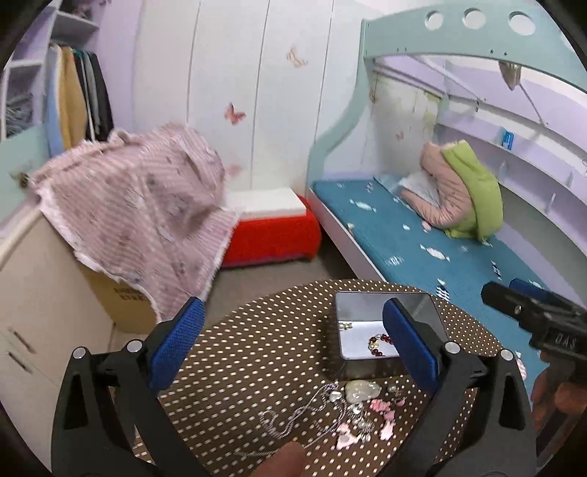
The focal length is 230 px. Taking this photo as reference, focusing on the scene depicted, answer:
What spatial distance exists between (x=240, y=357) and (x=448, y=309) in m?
0.36

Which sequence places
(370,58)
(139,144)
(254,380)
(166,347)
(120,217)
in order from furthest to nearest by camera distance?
(370,58) > (139,144) > (120,217) > (254,380) > (166,347)

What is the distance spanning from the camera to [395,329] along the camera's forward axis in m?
0.09

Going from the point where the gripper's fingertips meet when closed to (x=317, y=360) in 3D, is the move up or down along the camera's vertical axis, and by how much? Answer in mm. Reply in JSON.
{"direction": "down", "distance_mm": 123}

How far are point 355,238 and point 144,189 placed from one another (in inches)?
34.93

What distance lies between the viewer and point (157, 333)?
73mm

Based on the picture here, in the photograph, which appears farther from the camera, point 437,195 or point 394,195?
point 394,195

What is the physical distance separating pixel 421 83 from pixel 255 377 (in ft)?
6.52

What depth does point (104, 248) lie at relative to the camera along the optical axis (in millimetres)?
554

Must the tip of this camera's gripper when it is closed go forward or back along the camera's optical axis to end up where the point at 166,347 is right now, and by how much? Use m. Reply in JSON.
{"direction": "back", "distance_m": 0.062}

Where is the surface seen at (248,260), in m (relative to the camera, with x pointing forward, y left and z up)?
(1.297, 0.263, -0.142)

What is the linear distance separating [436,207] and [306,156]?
0.89 m

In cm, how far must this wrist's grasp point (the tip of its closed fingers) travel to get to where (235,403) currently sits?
17.9

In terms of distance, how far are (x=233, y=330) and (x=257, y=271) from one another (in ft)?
3.59

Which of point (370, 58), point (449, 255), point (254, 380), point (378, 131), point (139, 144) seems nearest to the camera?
point (254, 380)

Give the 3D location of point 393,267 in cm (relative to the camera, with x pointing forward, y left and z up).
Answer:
(84.5, -40.5, -12.7)

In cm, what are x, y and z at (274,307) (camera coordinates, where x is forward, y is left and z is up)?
(32.0, 2.9, -10.5)

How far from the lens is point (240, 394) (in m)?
0.20

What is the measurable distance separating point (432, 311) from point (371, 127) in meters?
1.50

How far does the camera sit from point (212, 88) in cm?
100.6

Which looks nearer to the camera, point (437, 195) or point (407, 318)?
point (407, 318)

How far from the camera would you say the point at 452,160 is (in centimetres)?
103.7

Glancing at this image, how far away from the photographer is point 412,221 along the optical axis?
3.920ft

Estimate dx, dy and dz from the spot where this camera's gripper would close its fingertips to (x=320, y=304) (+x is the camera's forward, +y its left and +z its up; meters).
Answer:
(0.202, -0.041, -0.070)

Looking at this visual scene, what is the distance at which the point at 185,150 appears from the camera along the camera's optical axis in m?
0.87

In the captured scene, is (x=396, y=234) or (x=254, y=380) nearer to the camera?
(x=254, y=380)

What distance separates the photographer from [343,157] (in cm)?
148.3
